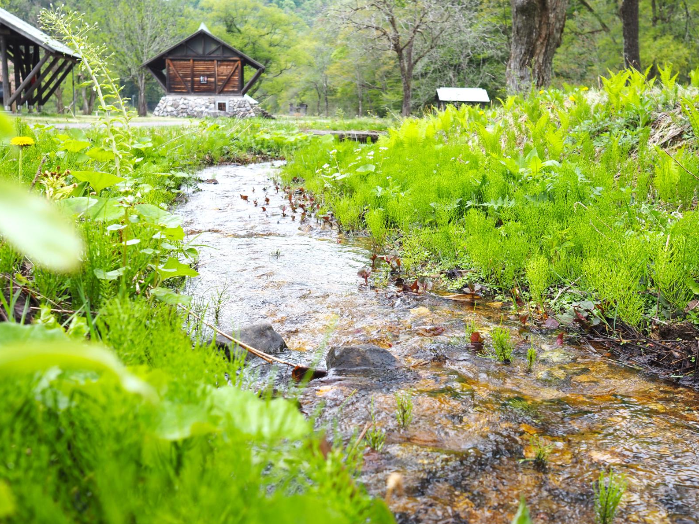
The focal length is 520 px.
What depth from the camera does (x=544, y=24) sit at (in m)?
11.0

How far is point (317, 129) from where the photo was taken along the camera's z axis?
18665 mm

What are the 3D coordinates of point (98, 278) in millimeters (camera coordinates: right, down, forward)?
(-1042, 70, 2153)

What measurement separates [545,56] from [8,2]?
43.1 metres

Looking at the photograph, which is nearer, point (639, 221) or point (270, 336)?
point (270, 336)

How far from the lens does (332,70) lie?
165ft

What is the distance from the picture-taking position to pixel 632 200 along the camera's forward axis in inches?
159

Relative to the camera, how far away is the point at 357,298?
10.6ft

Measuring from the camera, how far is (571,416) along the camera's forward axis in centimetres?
195

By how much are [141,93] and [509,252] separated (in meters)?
53.4

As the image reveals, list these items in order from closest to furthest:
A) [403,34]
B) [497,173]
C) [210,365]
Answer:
[210,365] → [497,173] → [403,34]

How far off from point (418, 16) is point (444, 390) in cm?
2771

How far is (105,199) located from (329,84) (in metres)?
60.0

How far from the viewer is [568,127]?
20.0 ft

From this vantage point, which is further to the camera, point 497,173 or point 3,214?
point 497,173

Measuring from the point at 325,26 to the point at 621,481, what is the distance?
28942 millimetres

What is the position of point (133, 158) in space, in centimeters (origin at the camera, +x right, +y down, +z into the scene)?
(-201, -96, 482)

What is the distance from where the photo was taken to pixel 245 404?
1062 mm

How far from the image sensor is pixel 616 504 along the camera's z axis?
1.36 meters

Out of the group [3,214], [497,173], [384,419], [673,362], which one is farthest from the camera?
[497,173]

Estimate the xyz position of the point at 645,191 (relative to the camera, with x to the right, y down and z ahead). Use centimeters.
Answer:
(226, -54, 404)

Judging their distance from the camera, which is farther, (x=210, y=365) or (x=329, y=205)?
(x=329, y=205)

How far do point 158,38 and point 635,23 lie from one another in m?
46.9
